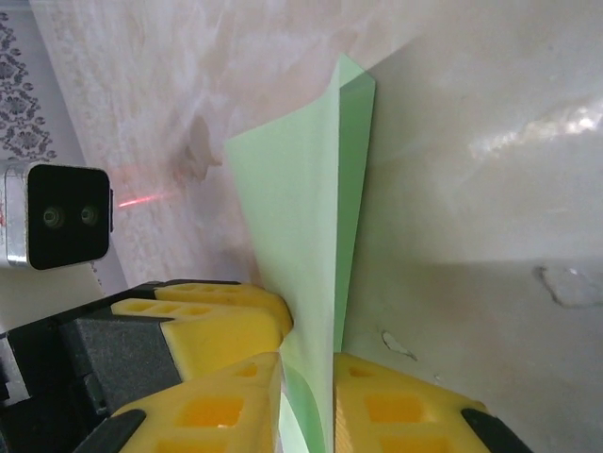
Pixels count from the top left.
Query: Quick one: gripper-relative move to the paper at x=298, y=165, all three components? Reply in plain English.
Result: I'd say 2 millimetres to the left, 40 millimetres up and 44 millimetres forward.
